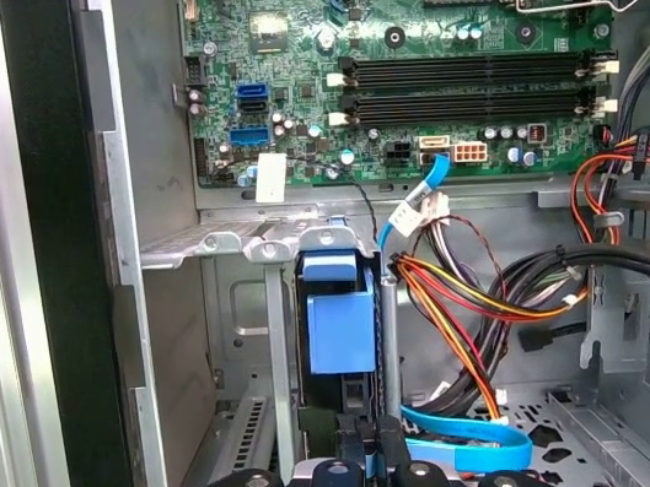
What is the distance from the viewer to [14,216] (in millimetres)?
138

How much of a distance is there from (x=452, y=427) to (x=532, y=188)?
163mm

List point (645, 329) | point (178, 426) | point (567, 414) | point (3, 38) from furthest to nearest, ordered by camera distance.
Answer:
1. point (567, 414)
2. point (645, 329)
3. point (178, 426)
4. point (3, 38)

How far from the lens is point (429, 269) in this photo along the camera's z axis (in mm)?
255

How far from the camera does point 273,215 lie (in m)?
0.30

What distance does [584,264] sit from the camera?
25.3cm

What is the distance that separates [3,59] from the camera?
133mm

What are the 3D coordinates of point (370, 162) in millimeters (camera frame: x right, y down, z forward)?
(27, -48, 287)

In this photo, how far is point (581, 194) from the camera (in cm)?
28.7

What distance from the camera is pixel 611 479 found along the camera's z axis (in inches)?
9.19

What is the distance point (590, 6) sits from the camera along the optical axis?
0.890 ft

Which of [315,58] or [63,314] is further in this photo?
[315,58]

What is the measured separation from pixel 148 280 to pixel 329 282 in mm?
101

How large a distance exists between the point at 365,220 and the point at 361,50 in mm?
99

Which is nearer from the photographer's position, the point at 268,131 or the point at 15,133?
the point at 15,133

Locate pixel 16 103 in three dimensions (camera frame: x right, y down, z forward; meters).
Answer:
(-0.083, -0.038, 0.132)

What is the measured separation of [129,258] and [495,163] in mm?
220

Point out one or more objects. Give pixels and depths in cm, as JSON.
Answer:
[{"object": "motherboard", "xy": [460, 111], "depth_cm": 27.9}, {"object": "small white sticker", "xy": [270, 178], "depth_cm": 23.0}]
